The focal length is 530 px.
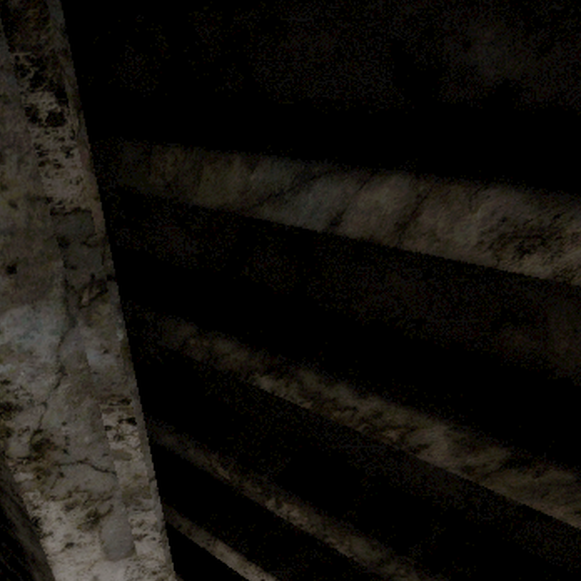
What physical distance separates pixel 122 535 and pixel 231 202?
1362 millimetres

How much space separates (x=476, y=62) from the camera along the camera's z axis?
1.10m

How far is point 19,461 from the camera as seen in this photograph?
60.0 inches

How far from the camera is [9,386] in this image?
4.67ft

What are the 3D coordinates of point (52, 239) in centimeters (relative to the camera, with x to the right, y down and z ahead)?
(-63, -13, 136)

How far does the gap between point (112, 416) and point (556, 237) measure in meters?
1.32

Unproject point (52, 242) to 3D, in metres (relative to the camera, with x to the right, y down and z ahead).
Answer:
(-0.63, -0.12, 1.36)

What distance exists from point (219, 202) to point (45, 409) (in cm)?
82

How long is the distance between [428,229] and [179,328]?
878 millimetres

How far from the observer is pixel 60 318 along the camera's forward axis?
1.44 meters

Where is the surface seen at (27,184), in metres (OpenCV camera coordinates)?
(-0.65, -0.26, 1.27)

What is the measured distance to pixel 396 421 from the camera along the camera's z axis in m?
1.31

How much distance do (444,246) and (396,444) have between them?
54 centimetres

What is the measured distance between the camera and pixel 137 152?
1.46 metres

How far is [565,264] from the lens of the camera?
0.98 meters

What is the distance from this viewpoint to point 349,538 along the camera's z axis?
5.24 feet

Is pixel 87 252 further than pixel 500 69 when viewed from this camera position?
Yes

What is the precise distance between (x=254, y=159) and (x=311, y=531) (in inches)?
46.5

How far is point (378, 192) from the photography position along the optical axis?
1.12m
